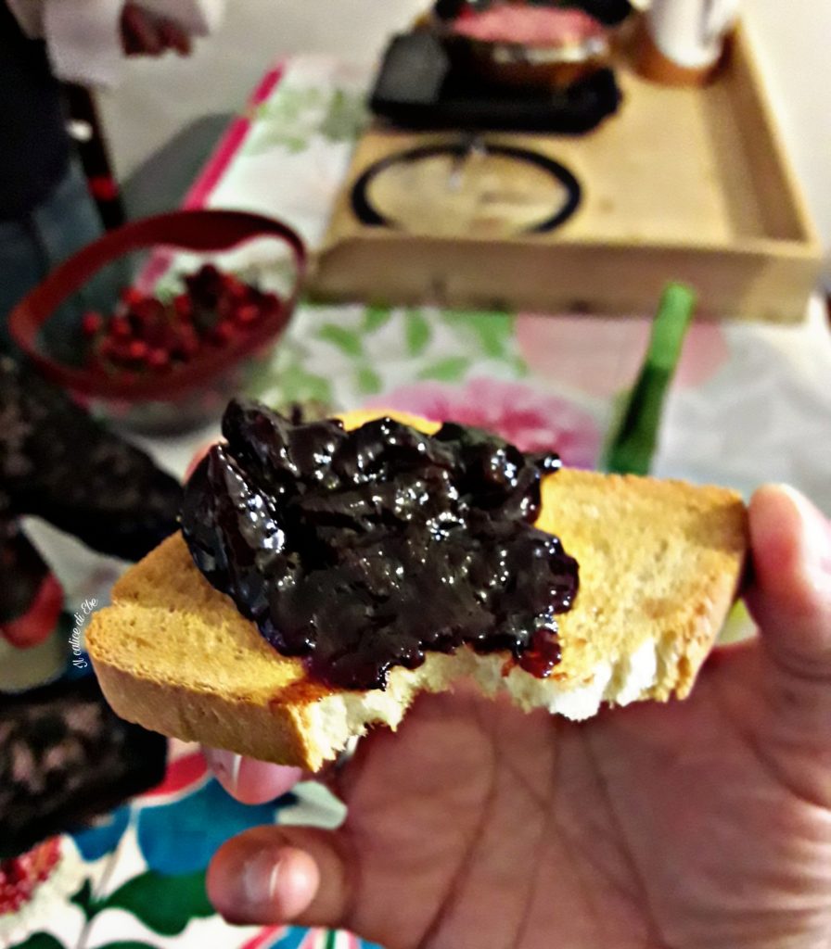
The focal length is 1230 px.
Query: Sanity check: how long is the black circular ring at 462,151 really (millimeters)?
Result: 187 millimeters.
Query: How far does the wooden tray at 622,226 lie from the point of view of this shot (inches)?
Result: 38.6 inches.
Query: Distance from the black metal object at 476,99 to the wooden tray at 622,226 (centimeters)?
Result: 20.1 centimeters.
